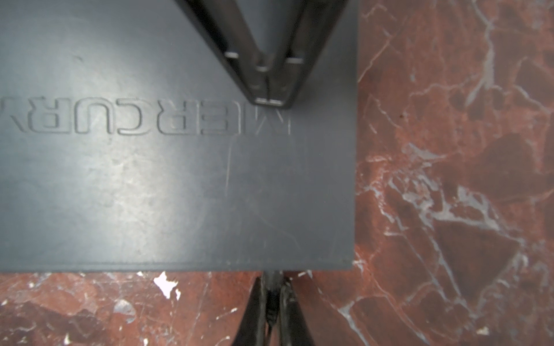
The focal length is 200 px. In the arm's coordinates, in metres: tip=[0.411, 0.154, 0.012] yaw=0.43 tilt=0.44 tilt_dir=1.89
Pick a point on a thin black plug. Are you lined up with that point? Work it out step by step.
Thin black plug: at (271, 302)
Where the gripper would land: (267, 281)
Error right in the image ≈ 0.001 m
Error up in the image ≈ -0.002 m
Image right, in the arm's axes = (cos(yaw), sin(yaw)) = (cos(0.43), sin(0.43)) = (0.909, 0.417)
Image up, in the arm's axes = (-sin(yaw), cos(yaw)) = (-0.417, 0.909)
Move = error right × image right + error up × image up = 0.001 × (0.909, 0.417) + (-0.002) × (-0.417, 0.909) = (0.002, -0.001) m
New position = tip + move = (0.411, 0.154) + (0.002, -0.001) = (0.413, 0.153) m
Distance to move = √(0.002² + (-0.001)²) = 0.002 m
Lined up (within 0.02 m)? 0.002 < 0.02, so yes
